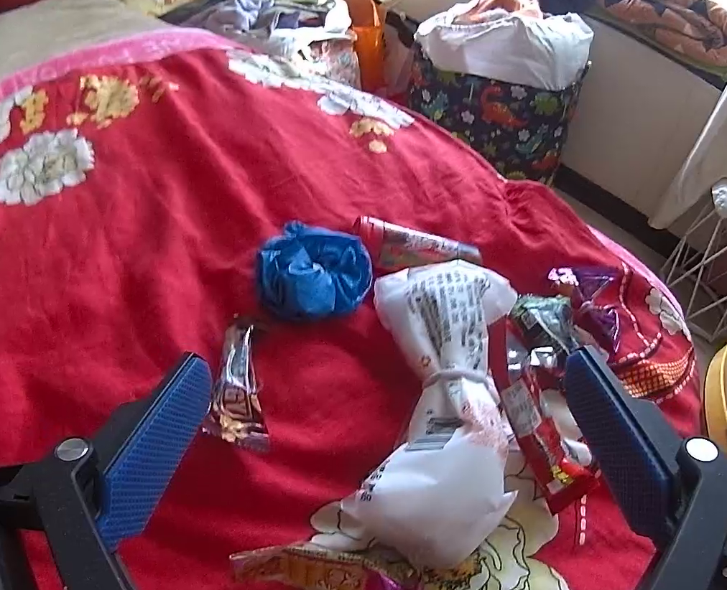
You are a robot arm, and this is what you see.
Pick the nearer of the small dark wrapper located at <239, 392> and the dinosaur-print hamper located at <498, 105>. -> Between the small dark wrapper located at <239, 392> and the dinosaur-print hamper located at <498, 105>, the one that comes first in depth is the small dark wrapper.
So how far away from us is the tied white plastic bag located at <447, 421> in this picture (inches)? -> The tied white plastic bag located at <447, 421> sits 7.4 inches from the camera.
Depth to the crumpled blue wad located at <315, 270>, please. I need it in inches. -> The crumpled blue wad located at <315, 270> has a depth from the camera of 10.0 inches.
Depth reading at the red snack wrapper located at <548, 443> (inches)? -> In camera coordinates, the red snack wrapper located at <548, 443> has a depth of 8.4 inches.
